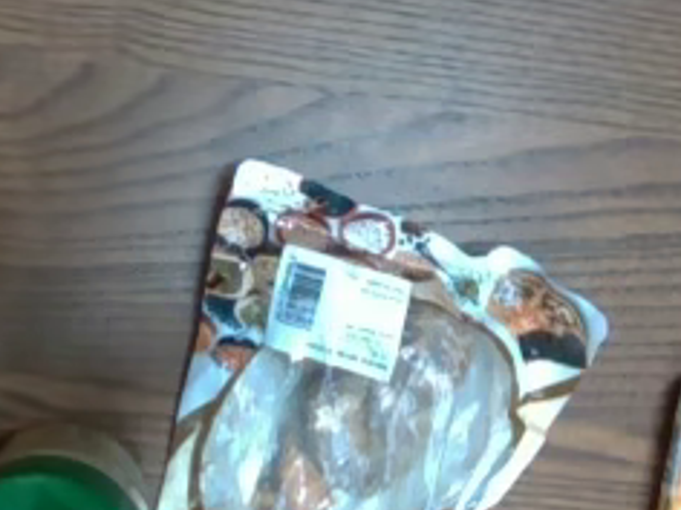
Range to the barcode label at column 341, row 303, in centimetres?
I'd say 34.0 cm.
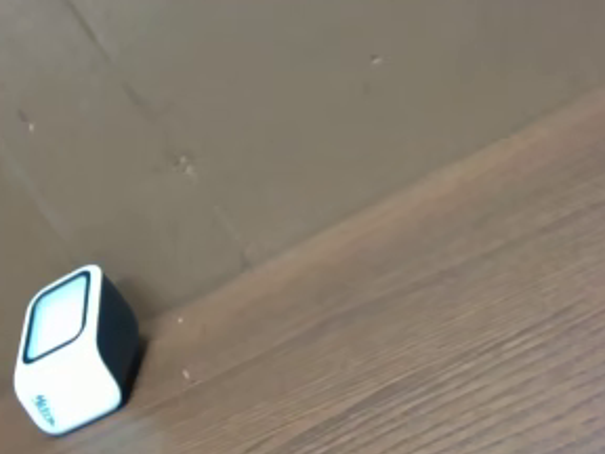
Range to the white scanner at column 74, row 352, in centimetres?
I'd say 56.0 cm.
